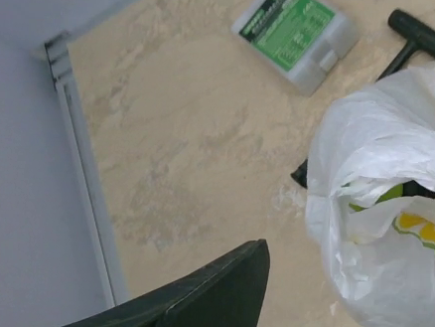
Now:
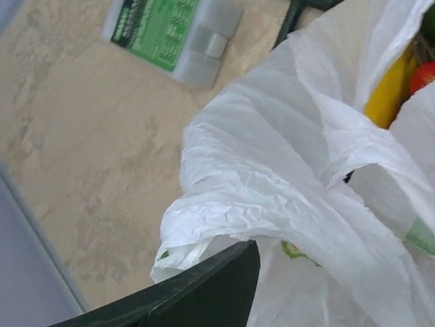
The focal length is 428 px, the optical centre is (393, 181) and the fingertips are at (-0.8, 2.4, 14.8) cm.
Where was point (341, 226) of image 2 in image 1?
out of view
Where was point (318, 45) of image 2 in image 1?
out of view
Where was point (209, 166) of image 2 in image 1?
[397, 128]
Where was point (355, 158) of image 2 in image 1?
out of view
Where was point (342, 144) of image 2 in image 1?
out of view
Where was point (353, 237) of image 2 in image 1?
out of view
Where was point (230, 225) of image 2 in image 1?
[426, 172]
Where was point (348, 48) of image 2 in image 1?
out of view
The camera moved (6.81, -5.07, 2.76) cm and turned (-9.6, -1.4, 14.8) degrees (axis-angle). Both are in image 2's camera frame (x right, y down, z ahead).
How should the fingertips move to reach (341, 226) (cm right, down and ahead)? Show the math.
Match in image 1: out of view, so can't triangulate
Estimated depth ≈ 14.6 cm
Right of the camera = (x - centre x) * depth / focal length = (341 - 393) * 14.6 / 428 = -1.8 cm
Down from the camera = (y - centre y) * depth / focal length = (226 - 181) * 14.6 / 428 = 1.5 cm
From the fingertips = (right, down, depth) - fingertips = (-1.8, 1.5, 14.6) - (-0.8, 2.4, 14.8) = (-1.0, -0.9, -0.2) cm
Between the fingers? maybe
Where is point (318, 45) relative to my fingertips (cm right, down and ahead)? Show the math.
Match in image 1: out of view, so can't triangulate
Estimated depth ≈ 25.8 cm
Right of the camera = (x - centre x) * depth / focal length = (318 - 393) * 25.8 / 428 = -4.5 cm
Down from the camera = (y - centre y) * depth / focal length = (45 - 181) * 25.8 / 428 = -8.2 cm
From the fingertips = (right, down, depth) - fingertips = (-4.5, -8.2, 25.8) - (-0.8, 2.4, 14.8) = (-3.7, -10.6, 11.0) cm
Between the fingers? no
